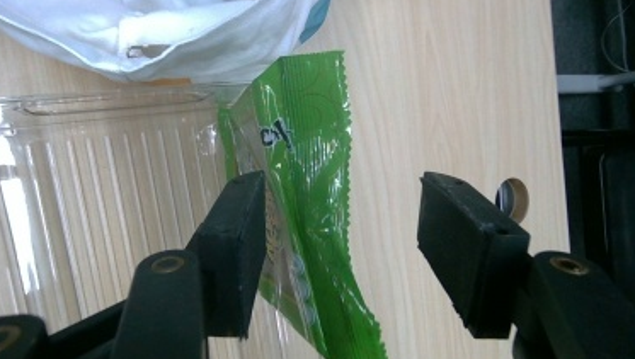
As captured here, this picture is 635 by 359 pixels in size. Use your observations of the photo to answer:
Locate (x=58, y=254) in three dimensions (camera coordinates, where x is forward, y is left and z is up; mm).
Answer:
(218, 155, -45)

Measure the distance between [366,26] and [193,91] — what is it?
0.490ft

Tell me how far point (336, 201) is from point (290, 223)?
0.059ft

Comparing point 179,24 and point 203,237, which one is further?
point 179,24

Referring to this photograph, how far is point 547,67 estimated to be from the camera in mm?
390

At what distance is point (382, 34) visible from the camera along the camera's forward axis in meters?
0.30

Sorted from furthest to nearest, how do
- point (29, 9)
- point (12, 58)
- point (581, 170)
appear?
1. point (581, 170)
2. point (12, 58)
3. point (29, 9)

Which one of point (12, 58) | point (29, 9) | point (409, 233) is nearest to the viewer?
point (29, 9)

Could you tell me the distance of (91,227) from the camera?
224 mm

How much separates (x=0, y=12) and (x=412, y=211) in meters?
0.29

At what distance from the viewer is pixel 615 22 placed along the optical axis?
148.4 cm

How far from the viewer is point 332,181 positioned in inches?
4.92

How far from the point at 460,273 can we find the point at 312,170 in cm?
6.0

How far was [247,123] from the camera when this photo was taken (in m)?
0.15

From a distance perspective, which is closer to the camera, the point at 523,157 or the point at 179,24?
the point at 179,24

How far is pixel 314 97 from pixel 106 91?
16.8cm

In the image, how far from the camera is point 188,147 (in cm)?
24.6

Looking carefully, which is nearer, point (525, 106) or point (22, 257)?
point (22, 257)

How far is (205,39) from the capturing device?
0.15m

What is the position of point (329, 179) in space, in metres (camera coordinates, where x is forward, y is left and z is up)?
(0.123, -0.004, 0.000)

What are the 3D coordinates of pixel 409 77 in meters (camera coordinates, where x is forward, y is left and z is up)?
(0.318, -0.079, 0.088)

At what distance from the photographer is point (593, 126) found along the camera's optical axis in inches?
56.52

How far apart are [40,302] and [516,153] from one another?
1.347 ft
